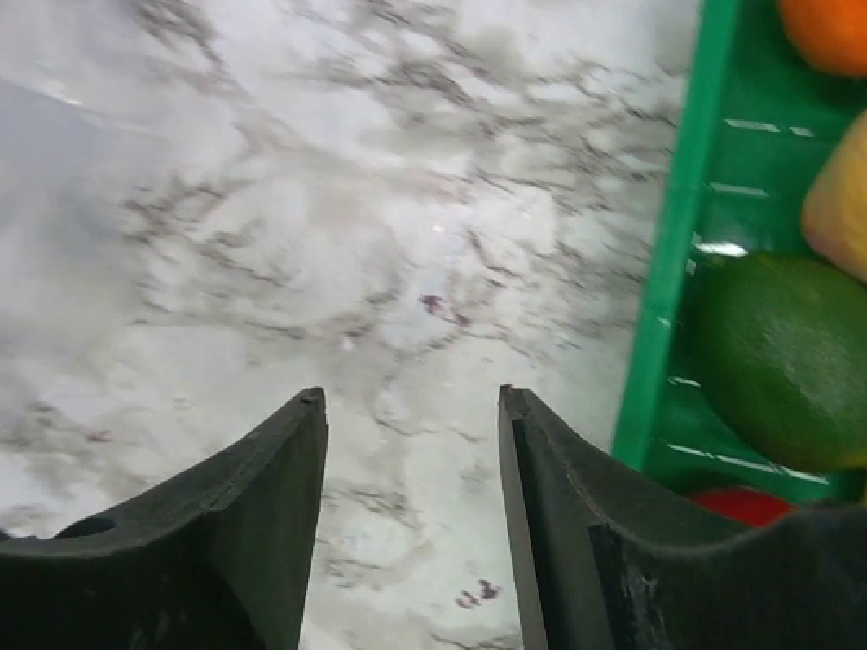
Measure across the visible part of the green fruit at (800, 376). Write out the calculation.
Real size ≈ 7.1 cm
Opposite edges: (788, 466), (817, 261)
Apparent size = √((817 − 788)² + (466 − 261)²) = 207 px
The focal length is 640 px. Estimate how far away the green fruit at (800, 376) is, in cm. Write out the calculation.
Depth = focal length × real size / apparent size = 640 × 7.1 / 207 = 22.0 cm
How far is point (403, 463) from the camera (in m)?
0.30
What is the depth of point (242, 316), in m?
0.32
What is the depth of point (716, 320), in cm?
22.0
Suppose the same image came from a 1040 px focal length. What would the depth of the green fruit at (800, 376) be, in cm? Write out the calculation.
Depth = focal length × real size / apparent size = 1040 × 7.1 / 207 = 35.7 cm
